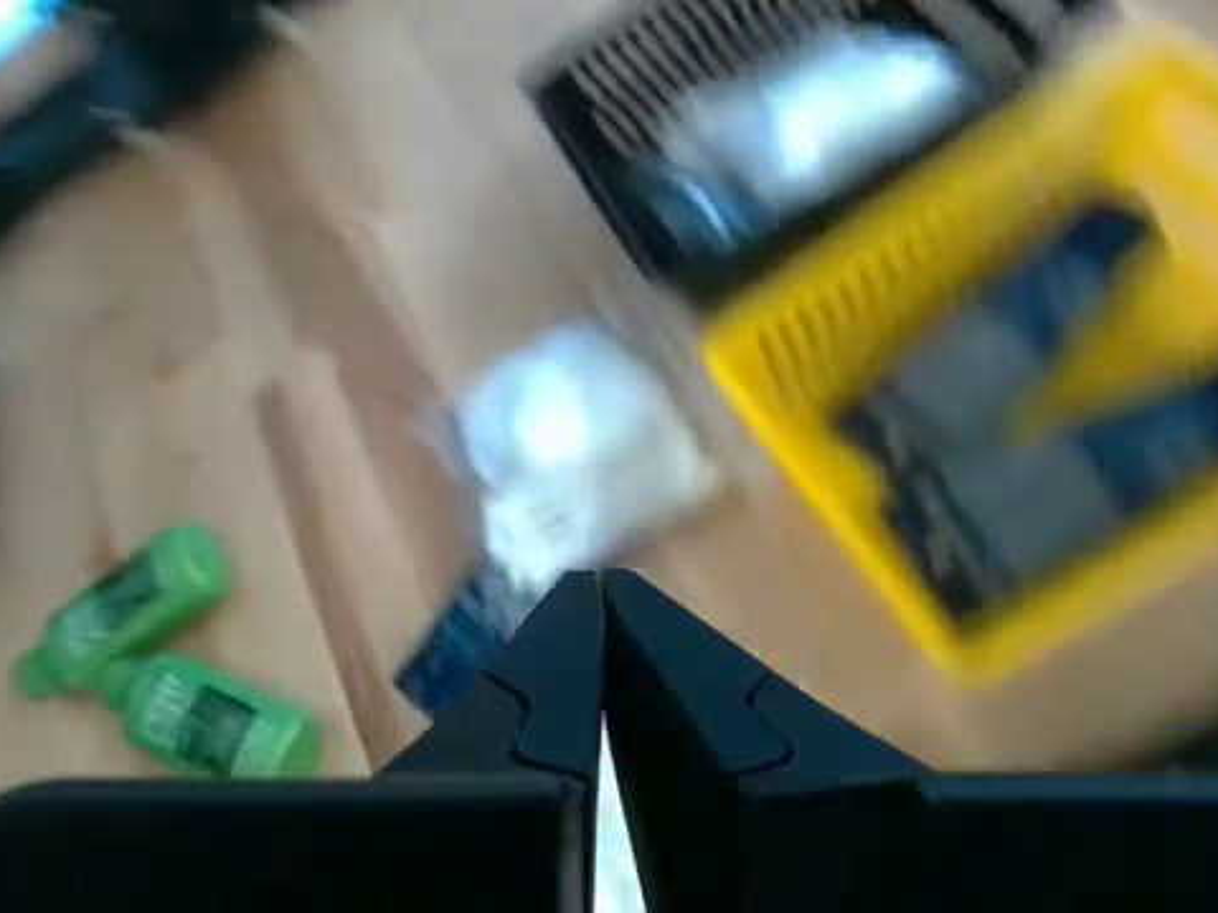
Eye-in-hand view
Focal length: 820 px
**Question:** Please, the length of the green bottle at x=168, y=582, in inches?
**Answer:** 4.0 inches.

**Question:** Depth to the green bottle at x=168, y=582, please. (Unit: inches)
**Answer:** 13.0 inches.

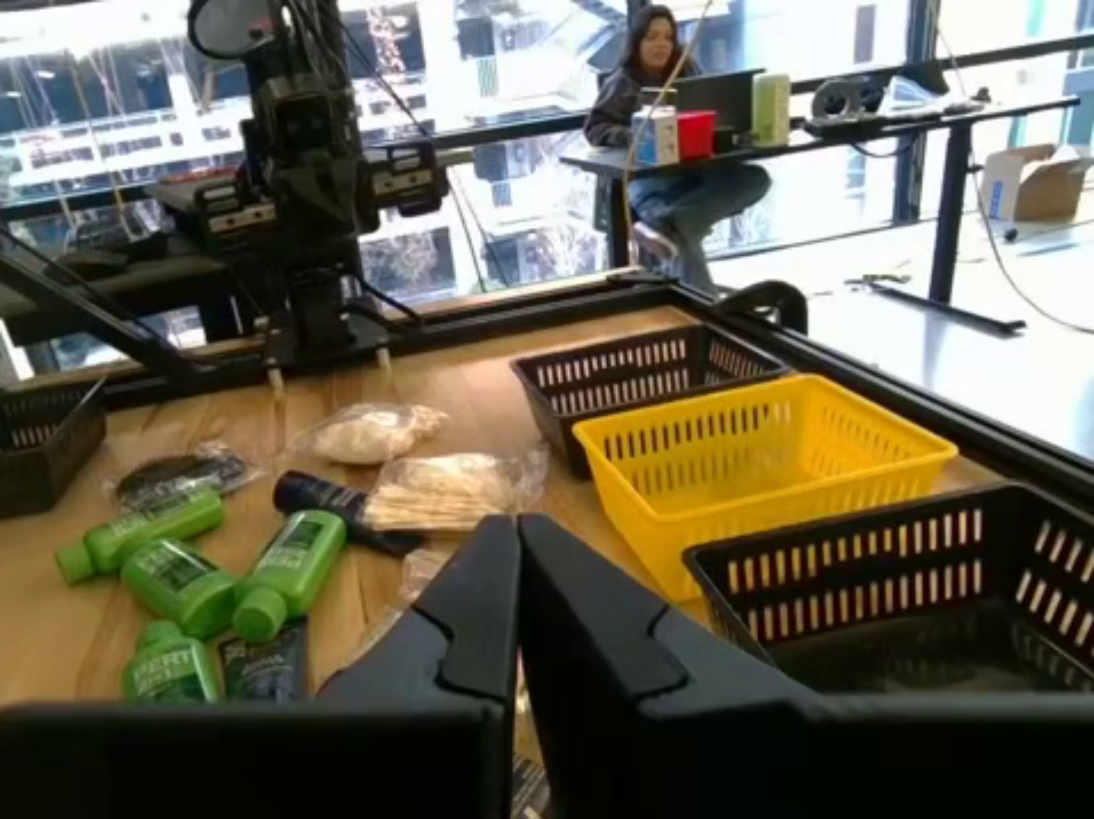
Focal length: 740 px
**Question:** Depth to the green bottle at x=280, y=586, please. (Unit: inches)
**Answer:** 14.2 inches.

